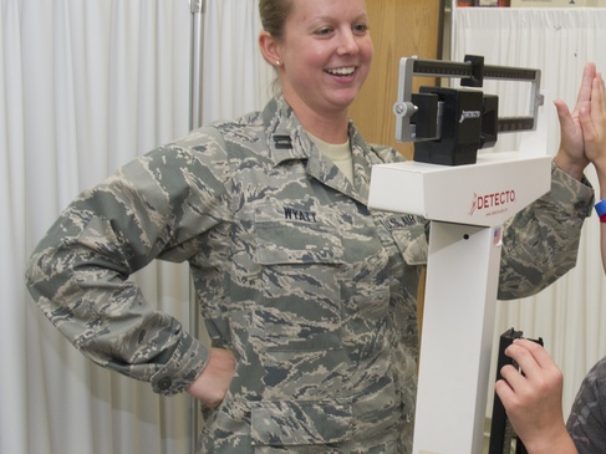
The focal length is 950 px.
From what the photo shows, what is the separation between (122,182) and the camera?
58.9 inches

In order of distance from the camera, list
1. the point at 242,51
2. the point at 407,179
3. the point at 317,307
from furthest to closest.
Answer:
the point at 242,51
the point at 317,307
the point at 407,179

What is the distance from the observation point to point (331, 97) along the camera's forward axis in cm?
160

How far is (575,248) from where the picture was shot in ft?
5.60

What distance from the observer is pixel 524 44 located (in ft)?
10.1

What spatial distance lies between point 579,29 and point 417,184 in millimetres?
2230

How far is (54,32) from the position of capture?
177 cm

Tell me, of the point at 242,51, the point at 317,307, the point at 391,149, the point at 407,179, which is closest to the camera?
the point at 407,179

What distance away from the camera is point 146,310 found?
1.56m

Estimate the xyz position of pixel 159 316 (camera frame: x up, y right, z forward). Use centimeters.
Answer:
(-15, -24, 159)

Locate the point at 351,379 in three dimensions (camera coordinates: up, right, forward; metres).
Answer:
(-0.26, 0.08, 1.58)

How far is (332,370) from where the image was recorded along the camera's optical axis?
1.56m

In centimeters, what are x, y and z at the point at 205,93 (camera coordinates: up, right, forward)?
(30, -21, 214)

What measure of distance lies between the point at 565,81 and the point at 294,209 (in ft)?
5.76

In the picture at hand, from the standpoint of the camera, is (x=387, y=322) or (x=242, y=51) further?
(x=242, y=51)

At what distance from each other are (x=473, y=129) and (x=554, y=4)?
4.13 m

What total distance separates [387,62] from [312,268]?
124 cm

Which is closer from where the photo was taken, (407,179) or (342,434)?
(407,179)

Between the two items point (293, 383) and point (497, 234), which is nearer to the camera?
point (497, 234)

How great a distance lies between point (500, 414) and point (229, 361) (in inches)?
21.5

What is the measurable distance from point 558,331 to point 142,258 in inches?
76.9

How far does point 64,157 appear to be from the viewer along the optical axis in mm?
1814

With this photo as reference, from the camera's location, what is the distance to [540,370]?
1043 millimetres
